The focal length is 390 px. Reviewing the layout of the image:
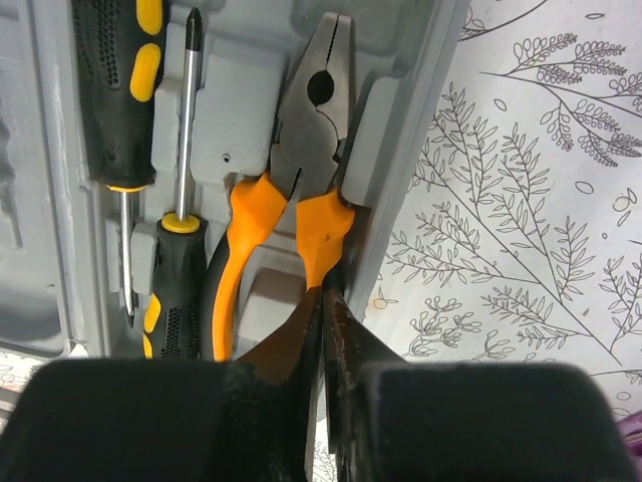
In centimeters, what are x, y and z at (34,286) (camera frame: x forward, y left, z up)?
(19.1, 14.3, -2.0)

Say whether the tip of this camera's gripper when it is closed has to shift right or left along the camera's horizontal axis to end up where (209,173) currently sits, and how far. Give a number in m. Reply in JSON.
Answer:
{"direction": "left", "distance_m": 0.041}

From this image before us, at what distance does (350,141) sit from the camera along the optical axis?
0.458 feet

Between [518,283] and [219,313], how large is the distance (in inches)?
5.05

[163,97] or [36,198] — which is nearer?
[163,97]

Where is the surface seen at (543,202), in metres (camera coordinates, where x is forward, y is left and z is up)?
(0.153, -0.086, 0.017)

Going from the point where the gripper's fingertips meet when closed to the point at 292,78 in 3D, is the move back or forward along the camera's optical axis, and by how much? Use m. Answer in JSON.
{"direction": "back", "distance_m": 0.022}

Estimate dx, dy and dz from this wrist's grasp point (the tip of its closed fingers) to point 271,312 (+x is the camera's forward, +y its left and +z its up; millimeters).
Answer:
(15, 22, -9)

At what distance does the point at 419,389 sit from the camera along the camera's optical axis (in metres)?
0.03

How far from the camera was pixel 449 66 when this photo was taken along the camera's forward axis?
12.4cm

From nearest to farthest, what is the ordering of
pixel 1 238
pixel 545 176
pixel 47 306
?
pixel 545 176
pixel 1 238
pixel 47 306

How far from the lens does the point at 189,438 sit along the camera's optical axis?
3.0cm

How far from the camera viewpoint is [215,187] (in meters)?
0.15

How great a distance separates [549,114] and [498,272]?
0.07 meters

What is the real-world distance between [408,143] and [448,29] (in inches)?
1.41

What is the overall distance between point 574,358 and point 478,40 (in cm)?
15.1

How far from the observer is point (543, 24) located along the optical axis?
0.412 feet

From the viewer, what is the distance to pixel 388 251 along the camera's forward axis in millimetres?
170

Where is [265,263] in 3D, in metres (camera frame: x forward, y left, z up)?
(0.167, 0.025, -0.008)

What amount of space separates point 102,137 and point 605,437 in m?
0.15

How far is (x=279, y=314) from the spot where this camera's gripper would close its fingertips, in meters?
0.03

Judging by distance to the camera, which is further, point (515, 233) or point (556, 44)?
point (515, 233)

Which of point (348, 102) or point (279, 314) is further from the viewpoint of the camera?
point (279, 314)

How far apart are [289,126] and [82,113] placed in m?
0.07

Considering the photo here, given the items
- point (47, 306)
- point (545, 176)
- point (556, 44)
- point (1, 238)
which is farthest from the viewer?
point (47, 306)

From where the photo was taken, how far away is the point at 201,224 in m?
0.16

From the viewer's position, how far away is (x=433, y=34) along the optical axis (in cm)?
12.1
